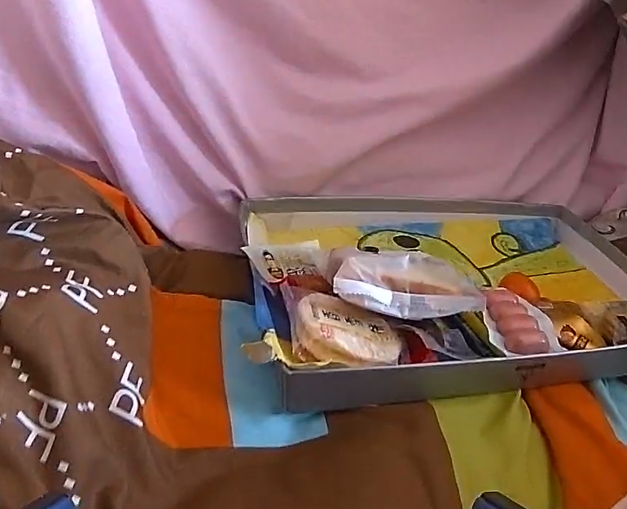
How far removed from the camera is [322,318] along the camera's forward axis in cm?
38.1

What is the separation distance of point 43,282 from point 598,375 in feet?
1.256

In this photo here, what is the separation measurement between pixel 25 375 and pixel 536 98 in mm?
572

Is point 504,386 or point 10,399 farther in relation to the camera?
point 504,386

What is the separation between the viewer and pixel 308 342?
372 millimetres

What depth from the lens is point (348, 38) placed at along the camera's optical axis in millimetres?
558

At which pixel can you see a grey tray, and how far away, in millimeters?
[414, 379], 369 millimeters

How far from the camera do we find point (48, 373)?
11.48 inches

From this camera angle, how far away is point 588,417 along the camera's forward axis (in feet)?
1.245

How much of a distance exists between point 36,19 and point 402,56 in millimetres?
337

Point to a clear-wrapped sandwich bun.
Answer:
(401, 287)

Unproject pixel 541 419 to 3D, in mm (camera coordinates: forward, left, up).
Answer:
(382, -156, -106)

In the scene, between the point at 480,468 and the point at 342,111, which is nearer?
the point at 480,468

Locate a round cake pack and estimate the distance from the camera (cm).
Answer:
[344, 338], 37.2 cm

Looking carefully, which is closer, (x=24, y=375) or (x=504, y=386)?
(x=24, y=375)

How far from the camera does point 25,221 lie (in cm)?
34.3

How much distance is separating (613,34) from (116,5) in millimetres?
566

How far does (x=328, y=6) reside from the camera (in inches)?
21.58

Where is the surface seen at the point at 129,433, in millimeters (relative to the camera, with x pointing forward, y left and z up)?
(315, 101, -97)

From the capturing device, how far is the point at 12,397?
0.275m
